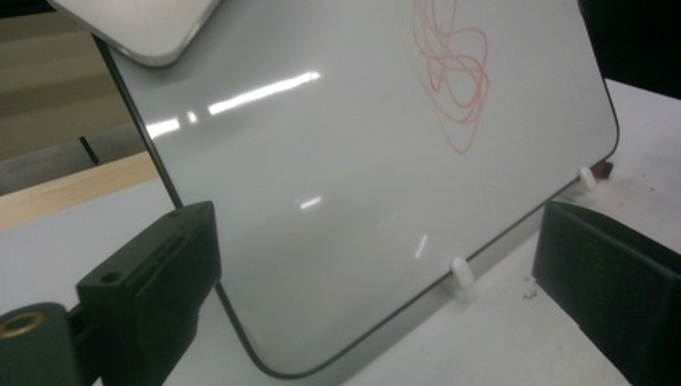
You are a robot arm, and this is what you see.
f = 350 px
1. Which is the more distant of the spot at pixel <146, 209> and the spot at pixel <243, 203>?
the spot at pixel <146, 209>
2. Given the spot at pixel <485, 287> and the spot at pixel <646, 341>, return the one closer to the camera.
the spot at pixel <646, 341>
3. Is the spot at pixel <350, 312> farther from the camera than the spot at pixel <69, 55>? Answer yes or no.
no
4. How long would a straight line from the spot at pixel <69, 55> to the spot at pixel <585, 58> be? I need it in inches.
49.4 in
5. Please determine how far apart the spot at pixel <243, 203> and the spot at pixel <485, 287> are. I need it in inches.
7.4 in
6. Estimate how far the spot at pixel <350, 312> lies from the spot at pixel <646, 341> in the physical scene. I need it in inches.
6.0 in
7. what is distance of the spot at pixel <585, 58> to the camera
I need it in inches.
12.9 in
